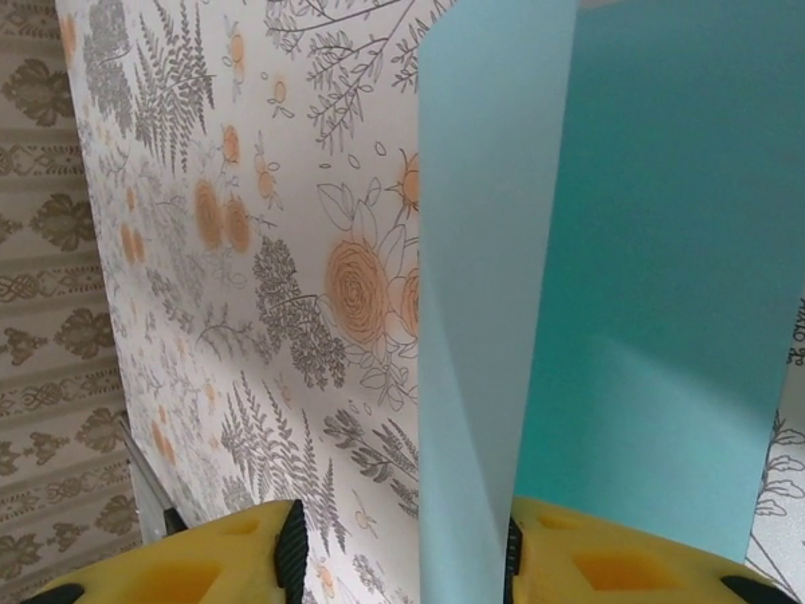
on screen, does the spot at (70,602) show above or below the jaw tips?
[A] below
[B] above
[A] below
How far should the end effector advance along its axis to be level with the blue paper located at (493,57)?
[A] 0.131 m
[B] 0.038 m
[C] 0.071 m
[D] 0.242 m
[C] 0.071 m
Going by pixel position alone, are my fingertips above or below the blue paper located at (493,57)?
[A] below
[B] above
[A] below
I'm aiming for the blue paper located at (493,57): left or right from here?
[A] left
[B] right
[B] right
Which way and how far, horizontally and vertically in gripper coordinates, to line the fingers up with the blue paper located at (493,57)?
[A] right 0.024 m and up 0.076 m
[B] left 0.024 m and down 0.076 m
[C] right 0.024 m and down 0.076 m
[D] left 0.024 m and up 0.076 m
[A] right 0.024 m and up 0.076 m
